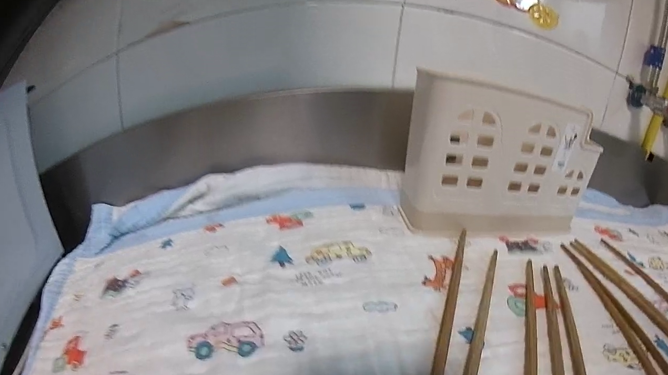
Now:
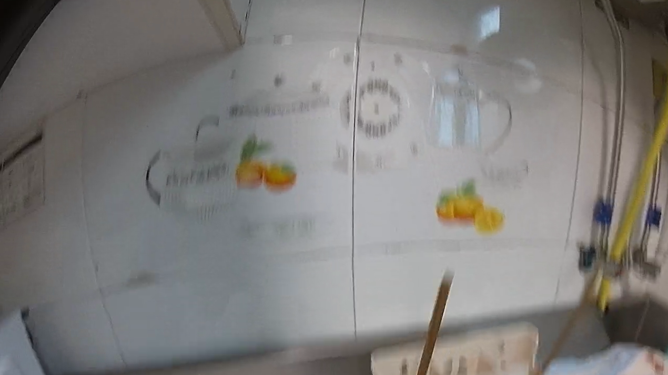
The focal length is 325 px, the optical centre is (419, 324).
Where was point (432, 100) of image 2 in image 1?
out of view
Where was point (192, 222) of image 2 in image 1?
out of view
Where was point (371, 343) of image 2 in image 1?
[410, 91]
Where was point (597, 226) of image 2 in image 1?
[647, 68]
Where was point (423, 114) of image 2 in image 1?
out of view
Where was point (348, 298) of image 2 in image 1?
[391, 46]
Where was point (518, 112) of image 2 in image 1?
out of view
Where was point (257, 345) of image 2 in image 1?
[278, 87]
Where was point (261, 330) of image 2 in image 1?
[287, 70]
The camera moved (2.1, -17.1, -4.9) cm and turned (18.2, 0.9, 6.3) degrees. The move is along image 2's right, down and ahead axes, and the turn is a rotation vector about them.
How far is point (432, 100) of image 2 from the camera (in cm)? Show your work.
Match in image 1: out of view, so can't triangulate
Depth ≈ 30.3 cm
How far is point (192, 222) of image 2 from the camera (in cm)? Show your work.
Match in image 1: out of view, so can't triangulate
Depth ≈ 27.0 cm
